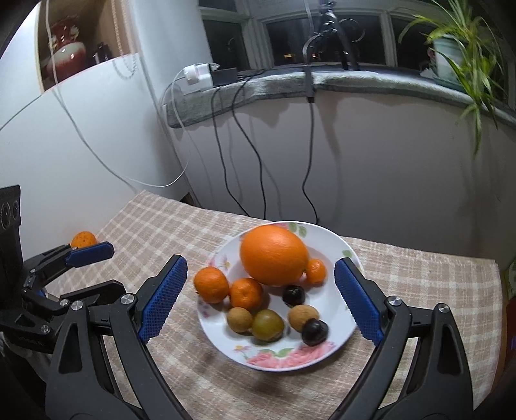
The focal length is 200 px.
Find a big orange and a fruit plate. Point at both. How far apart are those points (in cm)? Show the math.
Big orange: pixel (273, 256), depth ~ 18.3 cm
Fruit plate: pixel (285, 355), depth ~ 13.7 cm
Difference across the image ~ 8.5 cm
Depth difference = 18.3 - 13.7 = 4.6 cm
Straight-line distance = sqrt(difference across the image**2 + depth difference**2) = sqrt(8.5**2 + 4.6**2) = 9.7 cm
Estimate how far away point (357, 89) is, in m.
0.259
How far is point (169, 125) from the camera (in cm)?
49.2
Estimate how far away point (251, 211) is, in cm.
60.3
